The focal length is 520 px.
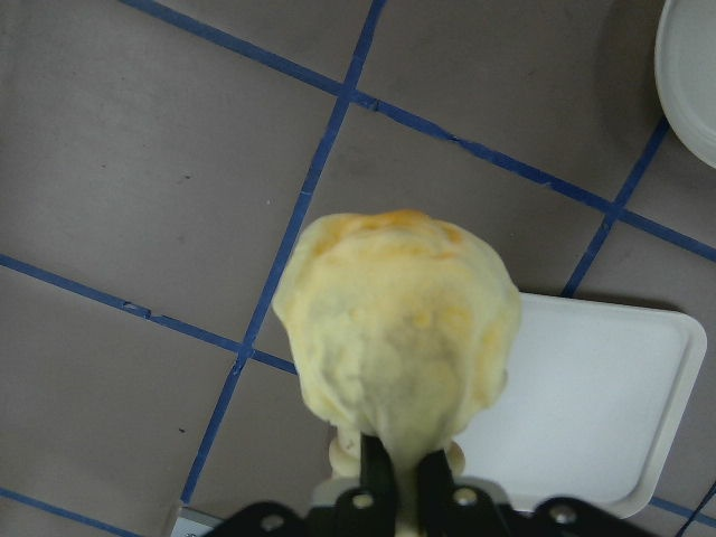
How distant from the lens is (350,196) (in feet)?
1.376

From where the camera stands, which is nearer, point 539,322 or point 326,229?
point 326,229

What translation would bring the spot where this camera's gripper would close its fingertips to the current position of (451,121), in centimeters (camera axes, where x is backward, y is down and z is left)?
(-24.1, -17.1, -5.8)

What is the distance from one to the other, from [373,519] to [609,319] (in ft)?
1.310

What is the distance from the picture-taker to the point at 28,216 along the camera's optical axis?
0.428 meters

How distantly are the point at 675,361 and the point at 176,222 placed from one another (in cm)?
44.7

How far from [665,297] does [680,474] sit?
18.9cm

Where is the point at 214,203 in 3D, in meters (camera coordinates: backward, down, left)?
(-0.422, -0.053, 0.118)

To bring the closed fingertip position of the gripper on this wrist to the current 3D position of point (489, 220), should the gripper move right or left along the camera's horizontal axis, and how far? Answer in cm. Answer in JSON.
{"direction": "right", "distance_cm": 9.3}

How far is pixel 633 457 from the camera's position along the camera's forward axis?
48.8cm

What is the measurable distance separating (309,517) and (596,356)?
0.406 meters

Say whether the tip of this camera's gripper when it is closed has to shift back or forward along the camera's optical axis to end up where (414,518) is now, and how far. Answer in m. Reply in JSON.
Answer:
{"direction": "back", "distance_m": 0.028}

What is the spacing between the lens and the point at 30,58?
390 mm

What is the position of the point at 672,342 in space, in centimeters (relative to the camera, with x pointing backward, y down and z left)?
(-45.2, 6.5, -27.2)

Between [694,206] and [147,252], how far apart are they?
449mm

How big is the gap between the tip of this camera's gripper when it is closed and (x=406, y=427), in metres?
0.026

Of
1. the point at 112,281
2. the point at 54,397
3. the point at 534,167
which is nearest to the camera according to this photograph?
the point at 534,167

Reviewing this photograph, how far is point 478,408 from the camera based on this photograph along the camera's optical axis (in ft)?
0.511

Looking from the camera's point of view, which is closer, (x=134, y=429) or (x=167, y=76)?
(x=167, y=76)

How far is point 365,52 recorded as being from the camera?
1.269 ft

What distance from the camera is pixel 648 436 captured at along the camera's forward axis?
0.481 meters

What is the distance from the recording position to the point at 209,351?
0.462 m

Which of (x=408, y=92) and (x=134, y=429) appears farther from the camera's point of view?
(x=134, y=429)

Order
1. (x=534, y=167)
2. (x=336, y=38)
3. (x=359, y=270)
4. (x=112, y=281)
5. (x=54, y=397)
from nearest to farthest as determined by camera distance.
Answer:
(x=359, y=270)
(x=336, y=38)
(x=534, y=167)
(x=112, y=281)
(x=54, y=397)

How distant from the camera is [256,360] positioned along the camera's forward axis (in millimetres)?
464

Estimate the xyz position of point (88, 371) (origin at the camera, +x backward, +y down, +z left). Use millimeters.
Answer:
(-470, 94, 245)

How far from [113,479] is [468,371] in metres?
0.480
